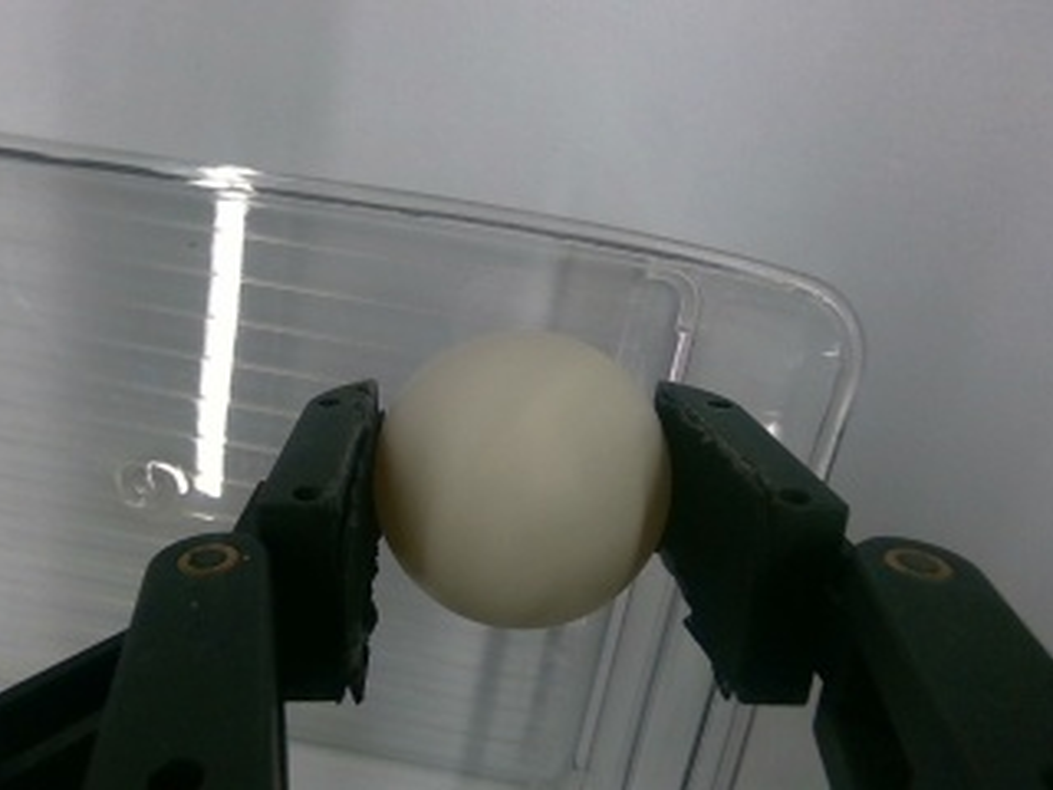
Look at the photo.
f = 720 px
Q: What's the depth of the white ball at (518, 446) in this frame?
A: 3.1 in
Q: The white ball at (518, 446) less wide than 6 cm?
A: Yes
